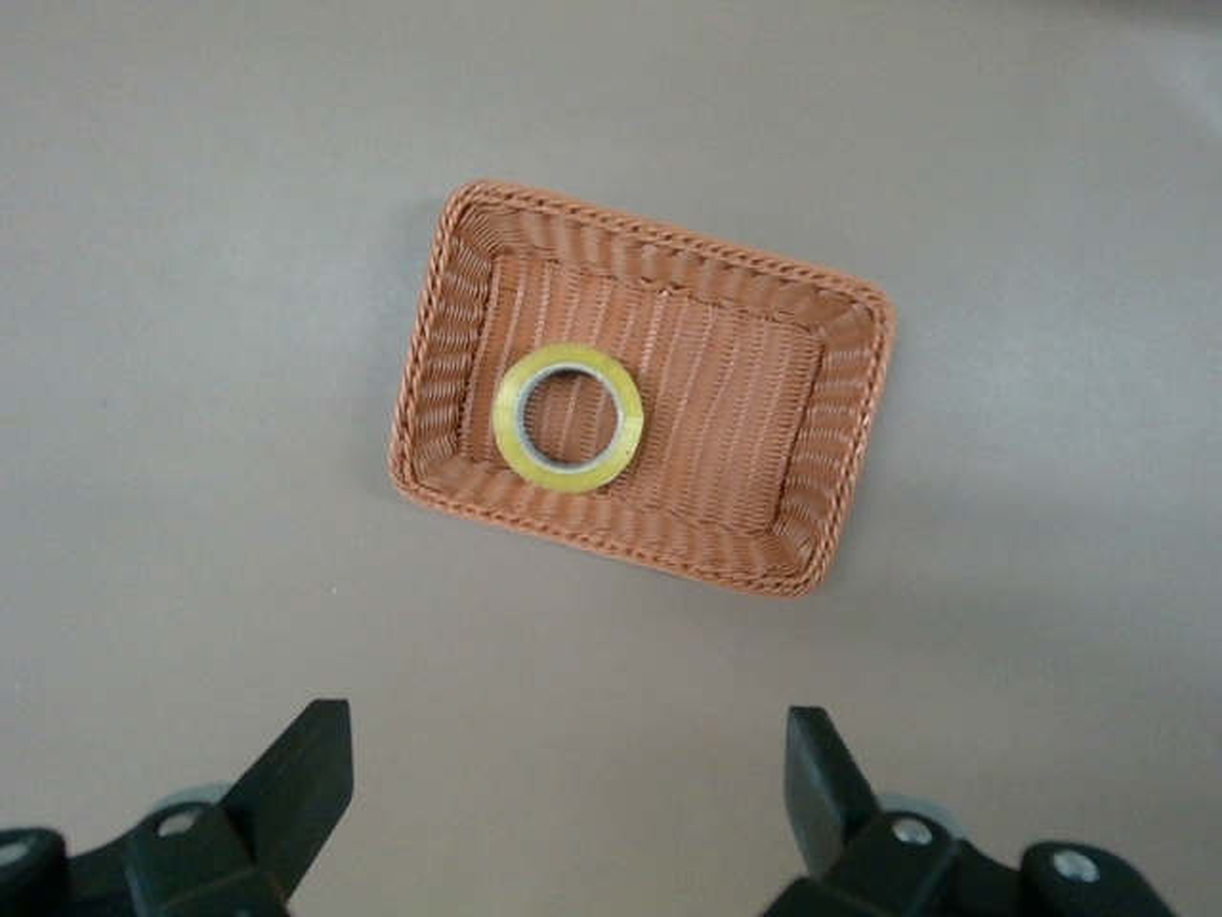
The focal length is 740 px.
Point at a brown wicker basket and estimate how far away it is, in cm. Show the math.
Location: (757, 352)
Edges: (414, 329), (861, 451)
Size in pixels = √((861 - 414)² + (451 - 329)²) = 463 px
Real size ≈ 34.4 cm
Depth = focal length · real size / size in pixels = 740 · 34.4 / 463 = 55.0 cm
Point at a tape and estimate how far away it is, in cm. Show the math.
Location: (548, 362)
Edges: (493, 418), (644, 418)
Size in pixels = 644 - 493 = 151 px
Real size ≈ 11.7 cm
Depth = focal length · real size / size in pixels = 740 · 11.7 / 151 = 57.3 cm
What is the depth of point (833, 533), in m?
0.559
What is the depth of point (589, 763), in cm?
64.1
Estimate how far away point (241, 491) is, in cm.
62.1
